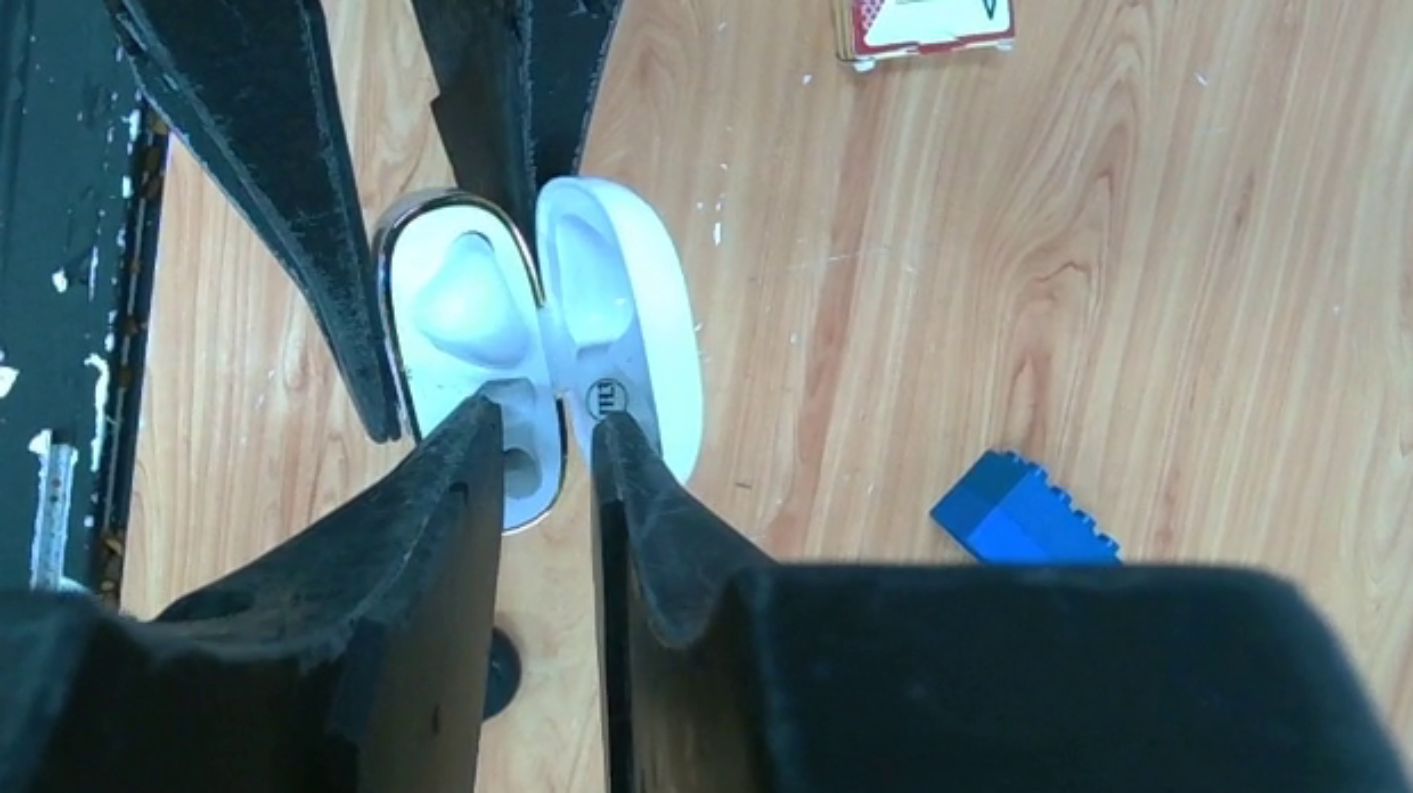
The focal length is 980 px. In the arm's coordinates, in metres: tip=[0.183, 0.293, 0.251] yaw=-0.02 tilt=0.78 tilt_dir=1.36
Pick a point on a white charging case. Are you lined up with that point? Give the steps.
White charging case: at (548, 329)
Where the gripper would land if it went straight down: (543, 425)
Gap right in the picture ~ 0.001 m
Gap up in the picture ~ 0.015 m
Picture right, in the arm's axes = (cos(yaw), sin(yaw)) = (cos(-0.02), sin(-0.02)) = (1.000, -0.020)
Picture up, in the arm's axes = (-sin(yaw), cos(yaw)) = (0.020, 1.000)
Move = gap right * picture right + gap up * picture up = 0.001 * (1.000, -0.020) + 0.015 * (0.020, 1.000) = (0.001, 0.015) m
Goal = tip + move = (0.183, 0.293) + (0.001, 0.015) = (0.184, 0.308) m
Length of the move = sqrt(0.001**2 + 0.015**2) = 0.015 m
Lined up (within 0.02 m)? 0.015 < 0.02, so yes
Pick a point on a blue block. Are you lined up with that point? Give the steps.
Blue block: at (1013, 518)
Where the gripper would land if it went straight down: (543, 425)
Gap right in the picture ~ 0.214 m
Gap up in the picture ~ -0.098 m
Picture right, in the arm's axes = (cos(yaw), sin(yaw)) = (cos(-0.02), sin(-0.02)) = (1.000, -0.020)
Picture up, in the arm's axes = (-sin(yaw), cos(yaw)) = (0.020, 1.000)
Move = gap right * picture right + gap up * picture up = 0.214 * (1.000, -0.020) + (-0.098) * (0.020, 1.000) = (0.212, -0.102) m
Goal = tip + move = (0.183, 0.293) + (0.212, -0.102) = (0.395, 0.191) m
Length of the move = sqrt(0.212**2 + (-0.102)**2) = 0.235 m
Lined up (within 0.02 m)? 0.235 >= 0.02, so no
